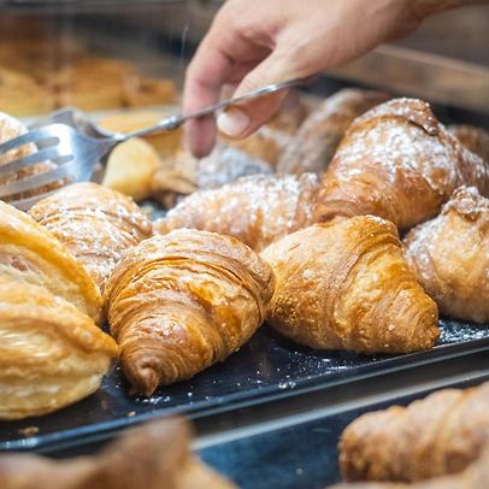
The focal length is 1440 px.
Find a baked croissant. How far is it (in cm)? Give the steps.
Position in the image: (398, 166)
Endpoints: (323, 181), (475, 154)
Apparent size = sqrt((475 - 323)**2 + (181 - 154)**2) = 154 px
Real size ~ 10.5 cm
Distance = focal length * real size / apparent size = 1440 * 10.5 / 154 = 98.2 cm
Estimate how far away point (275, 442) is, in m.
0.78
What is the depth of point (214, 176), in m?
1.13
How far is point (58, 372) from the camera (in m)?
0.78
